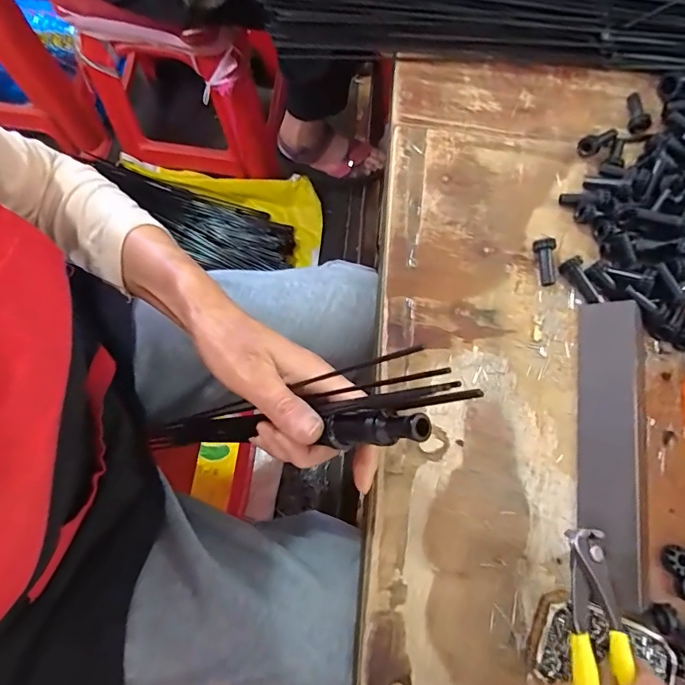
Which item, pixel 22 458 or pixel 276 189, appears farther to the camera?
pixel 276 189

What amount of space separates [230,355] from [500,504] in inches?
8.92

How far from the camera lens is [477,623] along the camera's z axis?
1.044 ft

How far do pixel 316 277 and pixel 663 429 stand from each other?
12.27 inches

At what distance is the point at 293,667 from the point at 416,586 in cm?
12.0

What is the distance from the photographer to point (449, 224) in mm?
391

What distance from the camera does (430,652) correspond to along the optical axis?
31.2cm

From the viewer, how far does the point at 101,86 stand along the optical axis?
0.916 m

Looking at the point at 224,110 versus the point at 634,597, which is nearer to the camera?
the point at 634,597

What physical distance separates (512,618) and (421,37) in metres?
0.487

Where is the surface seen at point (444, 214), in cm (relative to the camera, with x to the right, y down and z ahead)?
(8.7, -11.0, 39.2)

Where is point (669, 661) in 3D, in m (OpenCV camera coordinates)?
(0.213, 0.208, 0.297)

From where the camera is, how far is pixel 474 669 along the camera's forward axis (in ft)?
1.021

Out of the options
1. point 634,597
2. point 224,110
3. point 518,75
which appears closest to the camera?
point 634,597

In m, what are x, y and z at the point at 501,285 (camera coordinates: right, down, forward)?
(0.132, -0.047, 0.379)

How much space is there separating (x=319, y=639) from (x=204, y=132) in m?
1.296

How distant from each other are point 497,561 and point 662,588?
0.121 metres

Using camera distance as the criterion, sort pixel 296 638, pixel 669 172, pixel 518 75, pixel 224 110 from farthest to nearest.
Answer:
pixel 224 110 → pixel 518 75 → pixel 669 172 → pixel 296 638

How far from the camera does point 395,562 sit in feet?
1.065

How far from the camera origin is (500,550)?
0.332 meters

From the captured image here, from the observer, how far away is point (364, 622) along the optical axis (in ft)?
1.040

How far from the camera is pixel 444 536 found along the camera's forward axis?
33.2 cm

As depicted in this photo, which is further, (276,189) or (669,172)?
(276,189)
